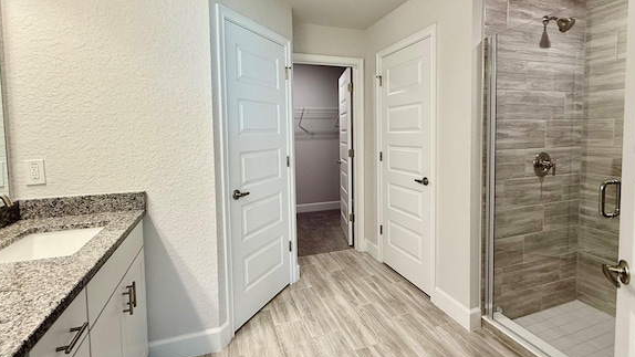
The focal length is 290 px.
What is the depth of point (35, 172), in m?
1.47
